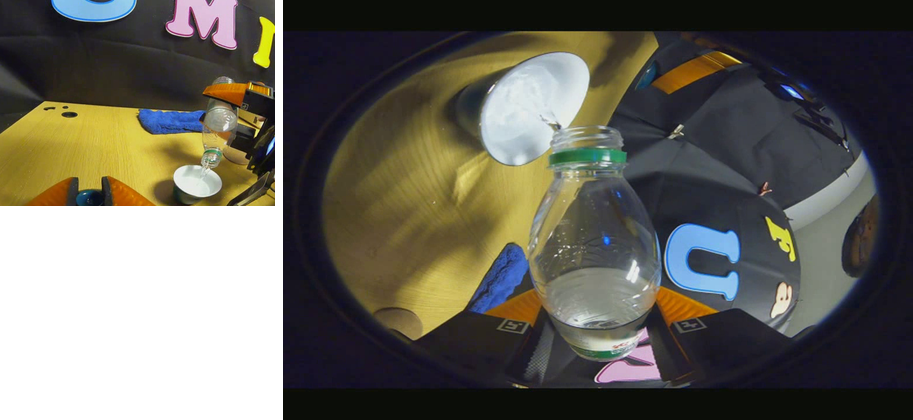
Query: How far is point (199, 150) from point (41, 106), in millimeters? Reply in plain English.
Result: They're about 579 mm apart.
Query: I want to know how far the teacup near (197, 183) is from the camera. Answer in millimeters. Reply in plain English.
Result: About 229 mm from the camera.
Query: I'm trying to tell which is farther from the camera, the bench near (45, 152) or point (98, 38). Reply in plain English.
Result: Point (98, 38), it's more distant.
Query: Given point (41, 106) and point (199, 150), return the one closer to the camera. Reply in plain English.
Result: It looks like point (199, 150) is nearer.
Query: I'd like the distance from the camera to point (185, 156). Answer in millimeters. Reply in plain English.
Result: The depth is 367 mm.
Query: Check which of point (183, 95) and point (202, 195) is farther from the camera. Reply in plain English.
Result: Point (183, 95) is the more distant one.
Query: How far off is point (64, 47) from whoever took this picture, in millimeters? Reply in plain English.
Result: The camera is 496 mm from point (64, 47).
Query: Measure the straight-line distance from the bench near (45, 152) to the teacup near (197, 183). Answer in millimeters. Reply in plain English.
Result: About 297 mm apart.
